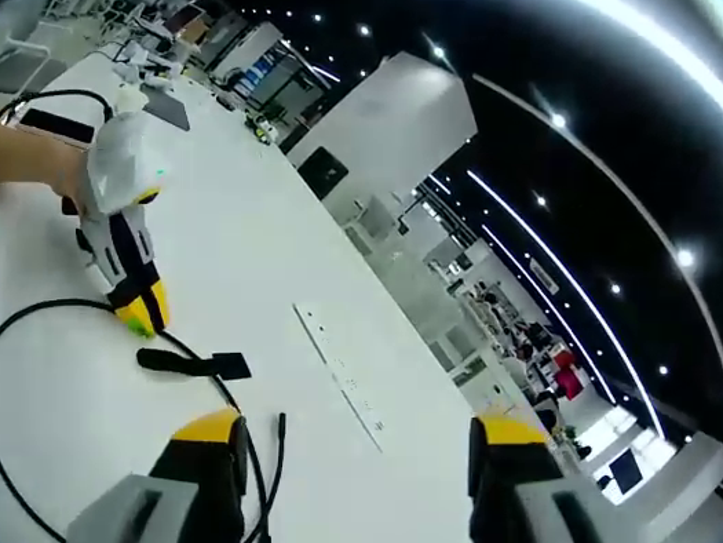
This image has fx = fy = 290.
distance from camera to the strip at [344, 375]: 0.466 m
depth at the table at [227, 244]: 0.472 m
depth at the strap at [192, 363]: 0.251 m
